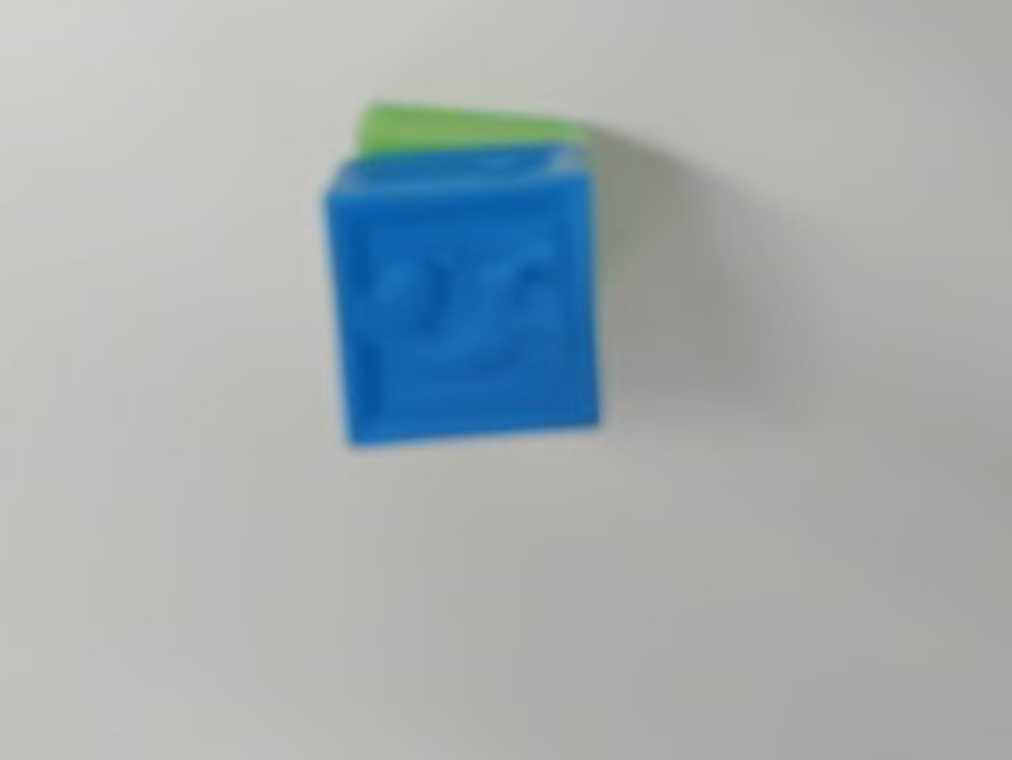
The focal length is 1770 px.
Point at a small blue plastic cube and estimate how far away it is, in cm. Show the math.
Position in the image: (463, 250)
Edges: (456, 153), (477, 433)
Span in the image = sqrt((477 - 456)^2 + (433 - 153)^2) = 281 px
True span ≈ 6.1 cm
Depth = focal length * true span / span in the image = 1770 * 6.1 / 281 = 38.4 cm
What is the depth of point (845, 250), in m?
0.463
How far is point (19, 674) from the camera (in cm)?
49.8
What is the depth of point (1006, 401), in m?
0.474
